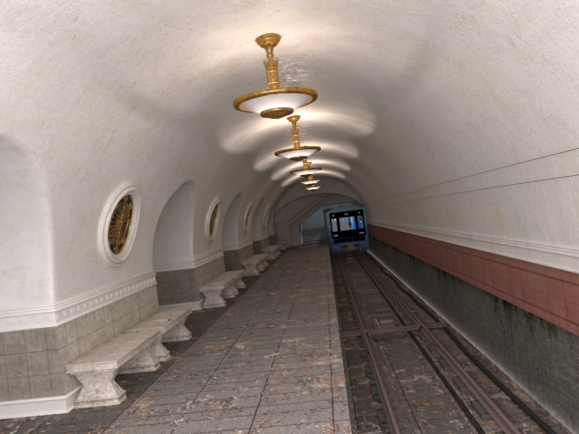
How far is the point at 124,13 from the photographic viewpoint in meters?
4.27

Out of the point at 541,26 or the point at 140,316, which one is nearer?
the point at 541,26

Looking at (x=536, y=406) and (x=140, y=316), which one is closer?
(x=536, y=406)

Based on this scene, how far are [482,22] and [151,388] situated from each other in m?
5.34

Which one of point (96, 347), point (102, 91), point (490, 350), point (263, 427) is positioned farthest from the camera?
point (490, 350)

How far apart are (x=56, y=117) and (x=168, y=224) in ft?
22.5

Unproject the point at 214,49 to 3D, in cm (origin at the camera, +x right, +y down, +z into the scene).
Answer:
(-87, -195, 584)

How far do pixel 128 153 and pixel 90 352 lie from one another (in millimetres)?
2601

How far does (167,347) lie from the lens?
8.17 meters

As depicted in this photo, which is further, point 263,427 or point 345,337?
point 345,337

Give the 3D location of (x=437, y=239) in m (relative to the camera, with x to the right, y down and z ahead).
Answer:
(3.30, 0.50, 11.19)

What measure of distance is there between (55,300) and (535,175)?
5511mm

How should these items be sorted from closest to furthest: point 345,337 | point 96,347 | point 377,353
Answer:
point 96,347, point 377,353, point 345,337

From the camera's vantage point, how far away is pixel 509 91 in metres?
4.89

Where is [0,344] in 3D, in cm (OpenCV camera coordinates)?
(-327, 145, 567)

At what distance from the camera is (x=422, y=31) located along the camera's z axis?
4999 millimetres

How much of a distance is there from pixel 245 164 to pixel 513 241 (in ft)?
27.7

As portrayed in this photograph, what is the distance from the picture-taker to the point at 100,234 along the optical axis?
6.68 meters

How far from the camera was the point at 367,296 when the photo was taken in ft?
56.2

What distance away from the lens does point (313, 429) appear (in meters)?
4.39

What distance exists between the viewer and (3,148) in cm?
458

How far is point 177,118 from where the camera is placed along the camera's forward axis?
7.31 meters

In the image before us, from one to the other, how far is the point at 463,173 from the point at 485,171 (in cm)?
99
